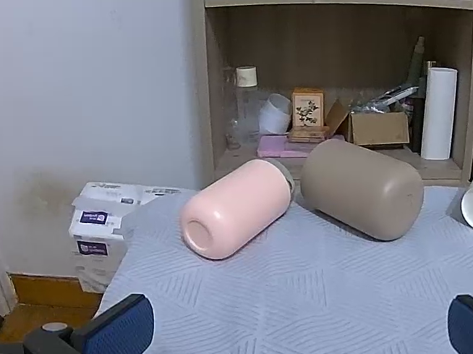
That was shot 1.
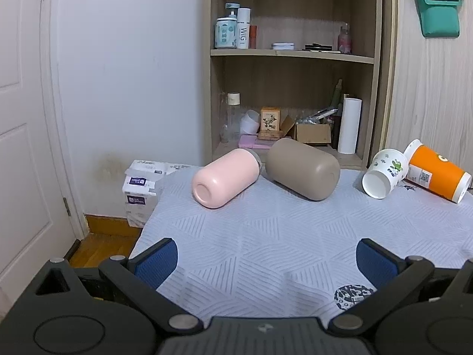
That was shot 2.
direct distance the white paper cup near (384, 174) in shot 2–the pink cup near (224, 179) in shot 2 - 24.9 centimeters
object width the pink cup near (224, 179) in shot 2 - 6.1 centimeters
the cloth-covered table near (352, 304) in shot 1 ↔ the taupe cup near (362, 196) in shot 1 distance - 11.1 centimeters
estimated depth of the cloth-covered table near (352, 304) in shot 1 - 34.0 centimeters
